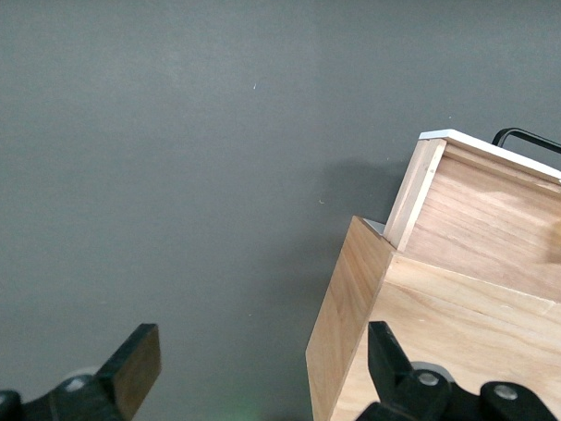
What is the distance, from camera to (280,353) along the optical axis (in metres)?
0.61

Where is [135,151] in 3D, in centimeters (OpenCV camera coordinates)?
(-22.0, -9.0, 54.6)

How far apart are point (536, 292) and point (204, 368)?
51.7 cm

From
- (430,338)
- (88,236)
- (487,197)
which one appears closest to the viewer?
(430,338)

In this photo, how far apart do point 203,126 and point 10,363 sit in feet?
1.68

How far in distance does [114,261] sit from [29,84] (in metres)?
0.29

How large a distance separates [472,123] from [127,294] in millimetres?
613

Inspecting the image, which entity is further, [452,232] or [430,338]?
[452,232]

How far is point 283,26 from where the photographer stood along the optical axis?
51.6 centimetres

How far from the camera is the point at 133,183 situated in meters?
0.56

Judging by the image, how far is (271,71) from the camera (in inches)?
20.74

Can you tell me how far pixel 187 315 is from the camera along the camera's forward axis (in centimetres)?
59.4

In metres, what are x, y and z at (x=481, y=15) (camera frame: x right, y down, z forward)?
(0.296, -0.287, 0.515)

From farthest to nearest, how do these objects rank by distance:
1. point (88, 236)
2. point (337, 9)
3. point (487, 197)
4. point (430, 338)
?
point (88, 236)
point (337, 9)
point (487, 197)
point (430, 338)

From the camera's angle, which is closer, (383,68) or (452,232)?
(452,232)

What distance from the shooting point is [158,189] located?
55.6 cm

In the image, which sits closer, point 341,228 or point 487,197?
point 487,197

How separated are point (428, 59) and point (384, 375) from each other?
52.5 cm

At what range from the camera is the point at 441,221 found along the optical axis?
444mm

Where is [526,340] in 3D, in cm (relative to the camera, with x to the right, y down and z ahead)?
(26.8, 14.1, 38.1)

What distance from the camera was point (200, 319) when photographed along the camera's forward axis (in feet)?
1.96

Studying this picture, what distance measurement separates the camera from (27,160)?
1.792 ft

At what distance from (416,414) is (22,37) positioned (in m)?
0.66
